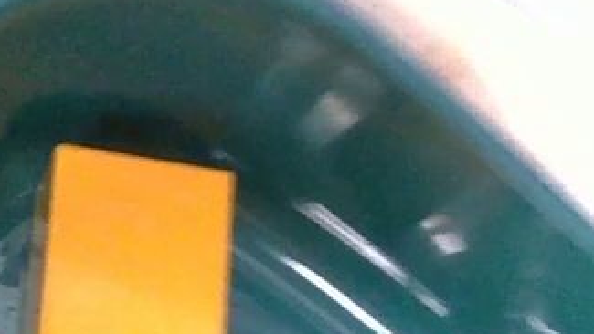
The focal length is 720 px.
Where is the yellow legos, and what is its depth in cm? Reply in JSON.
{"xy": [130, 280], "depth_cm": 12.6}
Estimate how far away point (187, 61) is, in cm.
12.0
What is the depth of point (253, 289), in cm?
16.5
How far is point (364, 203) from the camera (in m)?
0.14
